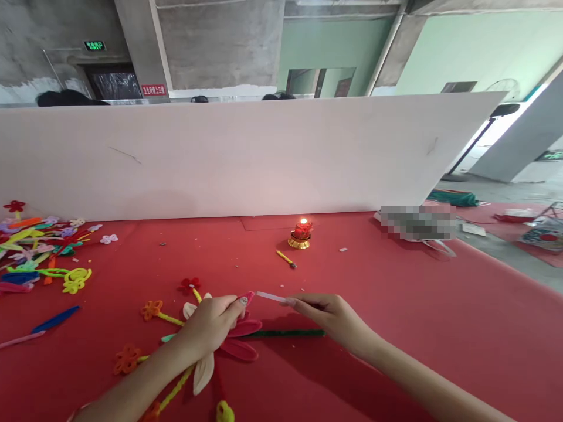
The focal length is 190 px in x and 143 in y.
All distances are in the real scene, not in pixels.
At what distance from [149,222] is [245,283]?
0.40 meters

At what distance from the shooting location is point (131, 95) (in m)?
2.62

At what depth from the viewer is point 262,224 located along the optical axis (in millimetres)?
593

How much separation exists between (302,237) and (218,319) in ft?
1.00

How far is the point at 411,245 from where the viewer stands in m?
0.59

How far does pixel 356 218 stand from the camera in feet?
2.25

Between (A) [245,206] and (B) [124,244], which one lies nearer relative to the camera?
(B) [124,244]

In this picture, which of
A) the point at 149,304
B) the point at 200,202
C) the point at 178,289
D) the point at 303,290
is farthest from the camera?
the point at 200,202

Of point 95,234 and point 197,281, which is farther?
point 95,234

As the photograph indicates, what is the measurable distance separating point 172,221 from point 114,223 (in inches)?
7.39

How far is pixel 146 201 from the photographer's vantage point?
0.53 m

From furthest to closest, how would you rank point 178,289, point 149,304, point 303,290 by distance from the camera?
point 303,290, point 178,289, point 149,304

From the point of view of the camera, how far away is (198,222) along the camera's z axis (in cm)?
56.2

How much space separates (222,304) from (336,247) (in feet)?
1.15

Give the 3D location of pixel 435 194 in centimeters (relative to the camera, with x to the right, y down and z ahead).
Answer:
(163.7, -23.9, 268.4)

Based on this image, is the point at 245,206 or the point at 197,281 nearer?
the point at 197,281

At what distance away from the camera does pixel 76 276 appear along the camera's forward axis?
0.30 meters

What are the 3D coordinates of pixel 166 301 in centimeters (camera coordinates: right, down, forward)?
(-21.1, 22.6, 30.6)

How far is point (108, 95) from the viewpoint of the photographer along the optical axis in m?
2.55

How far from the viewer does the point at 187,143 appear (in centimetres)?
52.8

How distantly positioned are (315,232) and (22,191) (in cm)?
97.2

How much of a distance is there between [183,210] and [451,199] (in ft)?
9.33

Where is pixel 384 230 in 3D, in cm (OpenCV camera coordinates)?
(27.4, 7.5, 63.4)
